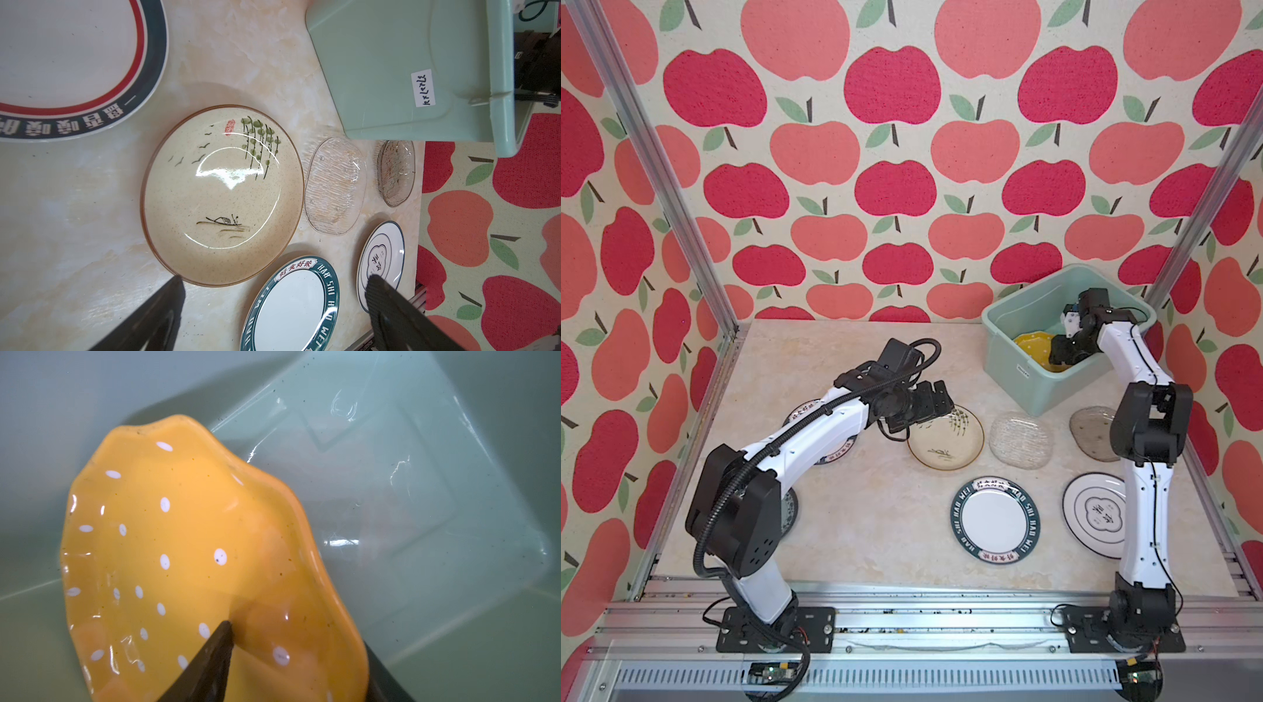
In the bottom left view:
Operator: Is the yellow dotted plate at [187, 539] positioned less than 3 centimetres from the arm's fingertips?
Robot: nope
